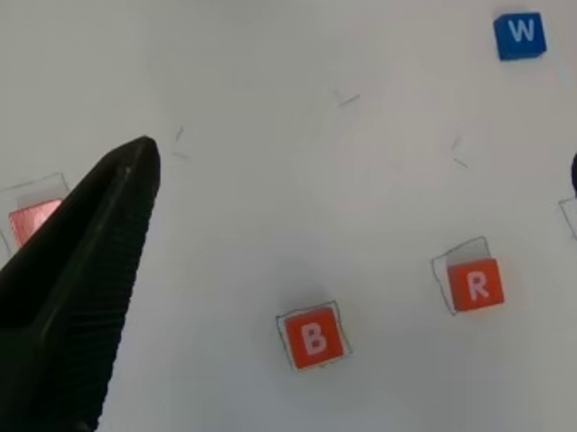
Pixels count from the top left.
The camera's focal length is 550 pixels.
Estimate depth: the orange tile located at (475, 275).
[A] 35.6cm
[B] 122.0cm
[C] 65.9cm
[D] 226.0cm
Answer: A
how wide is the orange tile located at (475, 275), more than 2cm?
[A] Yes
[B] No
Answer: A
